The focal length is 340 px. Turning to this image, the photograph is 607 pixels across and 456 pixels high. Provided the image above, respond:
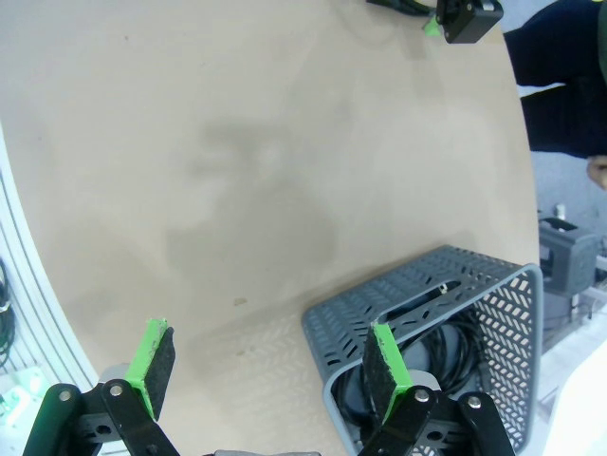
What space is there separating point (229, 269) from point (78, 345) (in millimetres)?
193

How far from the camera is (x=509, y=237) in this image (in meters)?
0.390

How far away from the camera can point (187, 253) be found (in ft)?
1.022

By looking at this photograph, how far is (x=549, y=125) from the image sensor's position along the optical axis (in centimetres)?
61.7

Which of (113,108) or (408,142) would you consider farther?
(408,142)

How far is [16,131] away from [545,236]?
1.667 m

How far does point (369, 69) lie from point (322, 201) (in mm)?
142

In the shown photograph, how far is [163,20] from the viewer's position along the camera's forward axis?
0.270 metres

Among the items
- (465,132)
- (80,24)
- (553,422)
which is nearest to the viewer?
(80,24)

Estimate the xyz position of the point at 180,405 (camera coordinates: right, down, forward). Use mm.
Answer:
(-140, 191, 336)

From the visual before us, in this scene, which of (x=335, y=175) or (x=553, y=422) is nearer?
(x=335, y=175)

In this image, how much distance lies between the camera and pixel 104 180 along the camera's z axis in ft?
0.931

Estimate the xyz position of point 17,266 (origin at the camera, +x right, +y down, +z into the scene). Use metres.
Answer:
(-0.324, 0.036, 0.290)

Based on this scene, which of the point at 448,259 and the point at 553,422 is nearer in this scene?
the point at 448,259

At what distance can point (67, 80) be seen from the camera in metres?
0.260

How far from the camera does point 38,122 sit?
10.22 inches

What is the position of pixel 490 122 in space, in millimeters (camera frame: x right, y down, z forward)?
(219, -133, 352)

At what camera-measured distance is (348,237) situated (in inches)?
13.39

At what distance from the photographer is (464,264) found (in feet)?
1.009

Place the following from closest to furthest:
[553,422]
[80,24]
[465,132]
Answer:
1. [80,24]
2. [465,132]
3. [553,422]

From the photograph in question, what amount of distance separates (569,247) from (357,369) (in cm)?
125.2

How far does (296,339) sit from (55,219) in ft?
0.911

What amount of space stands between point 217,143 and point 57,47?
0.698 ft
